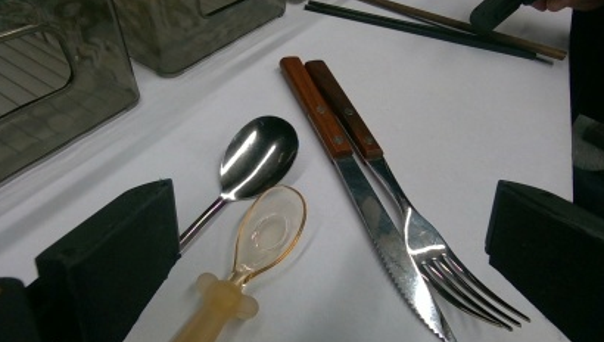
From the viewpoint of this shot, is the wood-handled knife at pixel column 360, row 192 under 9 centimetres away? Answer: No
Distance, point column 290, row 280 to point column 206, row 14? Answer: 18.3 centimetres
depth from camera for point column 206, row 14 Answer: 21.7 centimetres
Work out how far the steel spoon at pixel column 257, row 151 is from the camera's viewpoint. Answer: 17.2 centimetres
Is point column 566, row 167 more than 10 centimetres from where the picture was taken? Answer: Yes
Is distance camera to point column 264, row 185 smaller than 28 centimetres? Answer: Yes
